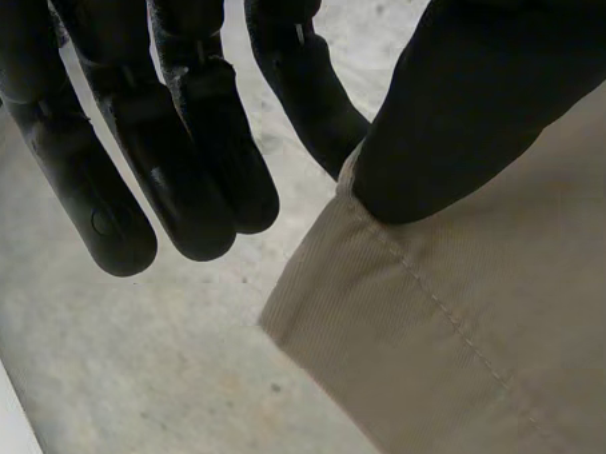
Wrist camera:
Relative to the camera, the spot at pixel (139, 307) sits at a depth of 725 millimeters.
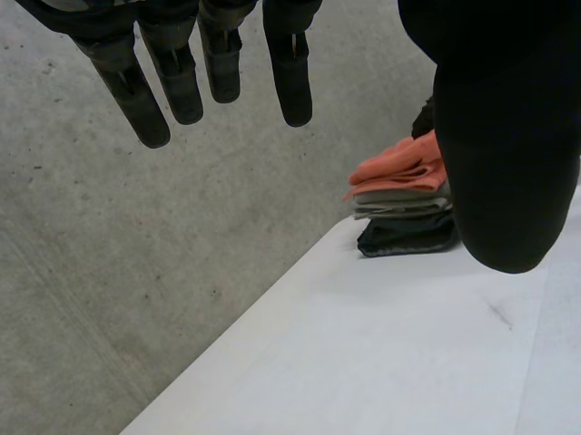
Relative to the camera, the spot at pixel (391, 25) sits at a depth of 1427 millimeters.
